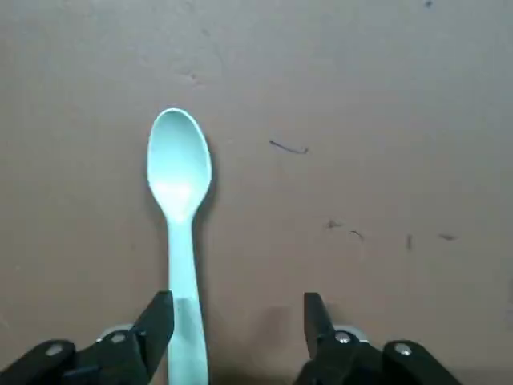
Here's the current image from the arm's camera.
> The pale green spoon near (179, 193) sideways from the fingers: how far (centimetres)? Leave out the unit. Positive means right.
-3.0
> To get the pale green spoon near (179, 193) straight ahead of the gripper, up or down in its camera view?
up
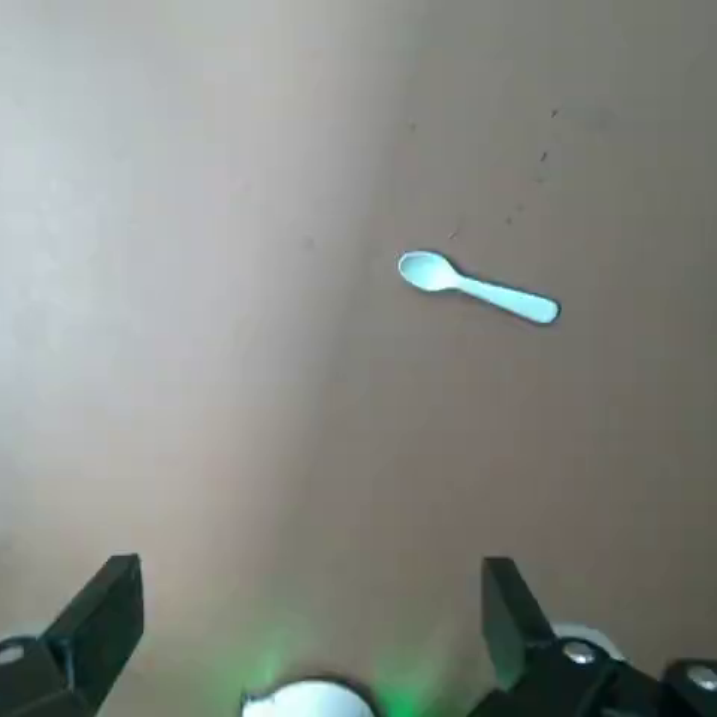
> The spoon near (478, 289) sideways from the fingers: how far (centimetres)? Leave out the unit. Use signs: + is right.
12.8
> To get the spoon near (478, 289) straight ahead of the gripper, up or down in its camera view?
up
